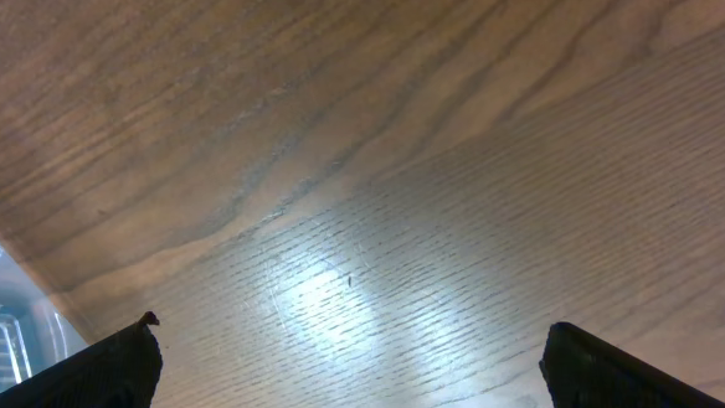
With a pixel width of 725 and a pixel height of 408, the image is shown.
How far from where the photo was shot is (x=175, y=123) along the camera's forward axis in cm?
20.6

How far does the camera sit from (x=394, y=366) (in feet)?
0.858

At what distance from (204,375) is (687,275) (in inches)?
12.03

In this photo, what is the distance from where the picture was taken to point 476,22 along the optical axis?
0.632 feet

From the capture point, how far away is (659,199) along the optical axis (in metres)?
0.225

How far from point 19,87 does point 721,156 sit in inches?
14.39

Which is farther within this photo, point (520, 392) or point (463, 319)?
point (520, 392)

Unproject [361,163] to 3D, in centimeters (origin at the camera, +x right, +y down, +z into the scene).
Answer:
(-0.1, -2.2, 21.5)

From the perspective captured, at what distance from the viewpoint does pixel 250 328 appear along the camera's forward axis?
0.818 feet

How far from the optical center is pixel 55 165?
21.1 centimetres

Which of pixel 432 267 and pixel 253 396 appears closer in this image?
pixel 432 267

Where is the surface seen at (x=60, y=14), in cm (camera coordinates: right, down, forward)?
(-14.5, -9.1, 18.6)

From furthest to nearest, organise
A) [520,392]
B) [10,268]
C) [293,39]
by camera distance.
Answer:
[520,392] > [10,268] > [293,39]

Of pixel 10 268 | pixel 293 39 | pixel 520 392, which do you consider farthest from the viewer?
pixel 520 392

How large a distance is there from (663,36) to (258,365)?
28.8 cm

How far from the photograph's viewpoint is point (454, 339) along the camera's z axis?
0.255 metres

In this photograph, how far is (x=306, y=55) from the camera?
7.71 inches

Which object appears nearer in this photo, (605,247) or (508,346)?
(605,247)

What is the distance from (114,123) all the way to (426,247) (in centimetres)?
18.1

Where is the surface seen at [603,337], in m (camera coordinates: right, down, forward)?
(0.152, 0.085, 0.257)

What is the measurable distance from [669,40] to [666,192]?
0.260ft

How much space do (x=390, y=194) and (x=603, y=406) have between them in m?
0.155

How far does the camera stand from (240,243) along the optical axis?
22.9 cm
